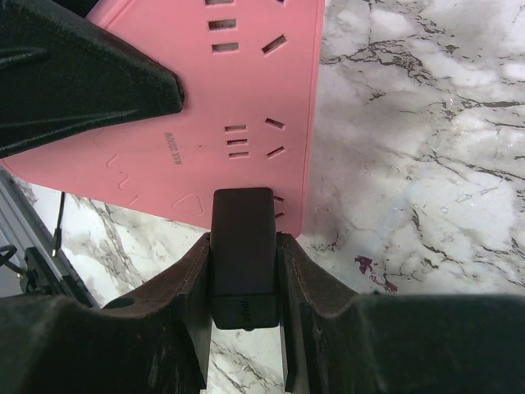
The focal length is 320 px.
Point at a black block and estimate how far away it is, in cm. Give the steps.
Position in the image: (242, 247)
Endpoints: (239, 189), (245, 329)
Size in the image = sqrt((245 - 239)^2 + (329 - 189)^2) = 140 px
Real size: about 5.5 cm
Distance from the camera = focal length * real size / size in the image = 320 * 5.5 / 140 = 12.6 cm
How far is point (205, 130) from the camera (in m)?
0.112
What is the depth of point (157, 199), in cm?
13.4
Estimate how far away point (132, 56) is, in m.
0.086
